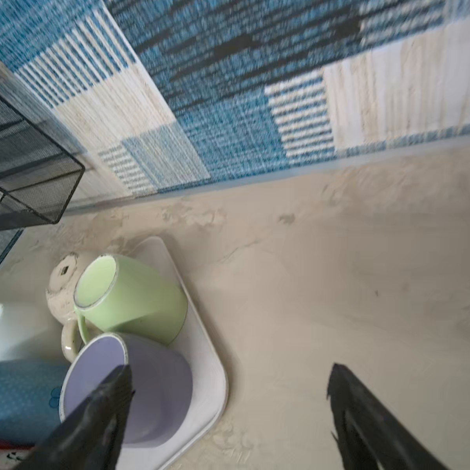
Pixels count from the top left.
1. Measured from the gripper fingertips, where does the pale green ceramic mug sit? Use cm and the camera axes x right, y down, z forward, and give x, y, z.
(-10.4, 1.1, 16.7)
